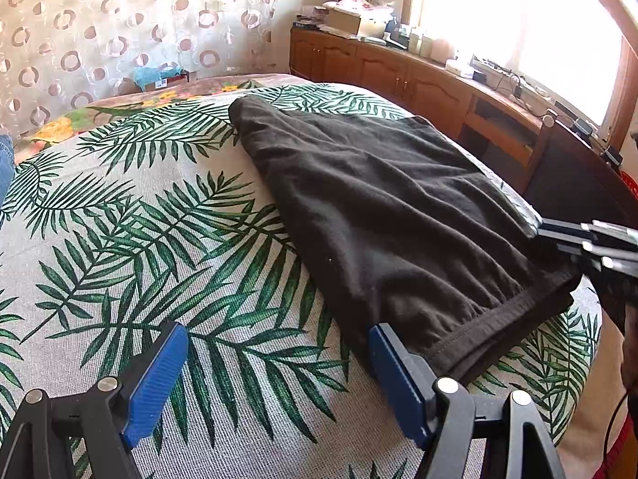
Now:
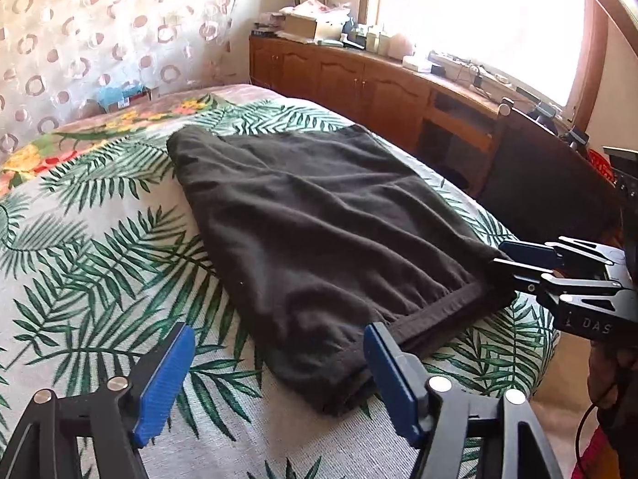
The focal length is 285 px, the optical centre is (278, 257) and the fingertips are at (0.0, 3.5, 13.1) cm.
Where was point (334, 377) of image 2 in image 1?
[437, 368]
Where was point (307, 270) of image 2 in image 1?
[397, 254]
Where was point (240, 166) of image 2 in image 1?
[312, 139]
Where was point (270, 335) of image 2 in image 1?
[361, 320]
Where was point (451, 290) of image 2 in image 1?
[525, 288]
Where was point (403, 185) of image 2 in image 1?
[472, 181]
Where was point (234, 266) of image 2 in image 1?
[320, 241]
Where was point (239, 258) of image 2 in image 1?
[325, 232]
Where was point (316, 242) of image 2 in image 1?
[402, 226]
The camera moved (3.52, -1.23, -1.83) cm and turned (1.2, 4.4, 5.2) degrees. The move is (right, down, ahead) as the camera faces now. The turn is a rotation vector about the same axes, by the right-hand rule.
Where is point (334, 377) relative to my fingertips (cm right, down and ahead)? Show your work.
In image 1: (437, 368)
Lens distortion: too large to triangulate
Depth by eye ≈ 12.2 cm
Right of the camera ≈ 2.6 cm
Down from the camera ≈ 5.6 cm
From the fingertips = (right, down, depth) - fingertips = (2.6, 5.6, 12.2) - (0.0, 3.5, 13.1) = (2.6, 2.1, -0.9) cm
Would closing now pinch that exact spot? maybe
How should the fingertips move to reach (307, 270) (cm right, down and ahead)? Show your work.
In image 1: (397, 254)
Lens distortion: too large to triangulate
Depth by eye ≈ 17.0 cm
Right of the camera = (x - centre x) × depth / focal length = (307 - 278) × 17.0 / 285 = 1.7 cm
Down from the camera = (y - centre y) × depth / focal length = (270 - 257) × 17.0 / 285 = 0.8 cm
From the fingertips = (right, down, depth) - fingertips = (1.7, 0.8, 17.0) - (0.0, 3.5, 13.1) = (1.7, -2.7, 3.9) cm
Would closing now pinch that exact spot? no
